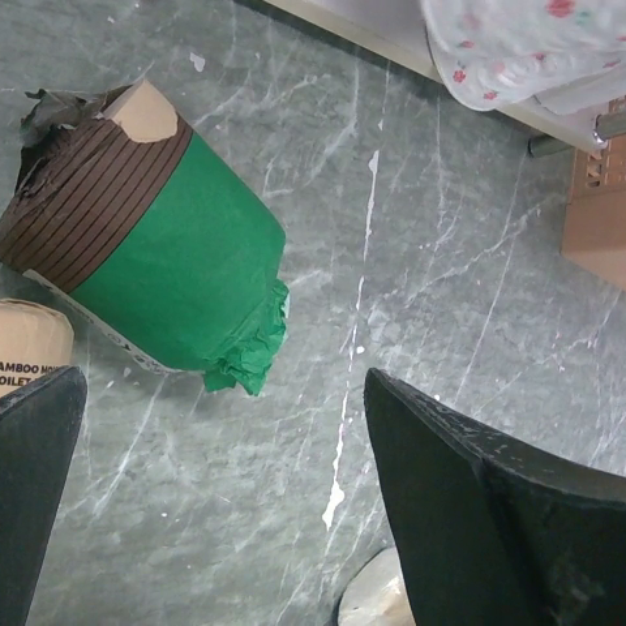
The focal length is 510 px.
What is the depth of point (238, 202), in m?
0.27
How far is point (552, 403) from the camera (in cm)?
59.9
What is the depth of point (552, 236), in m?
0.60
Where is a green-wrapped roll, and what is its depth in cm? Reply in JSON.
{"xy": [129, 218], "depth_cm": 23.0}
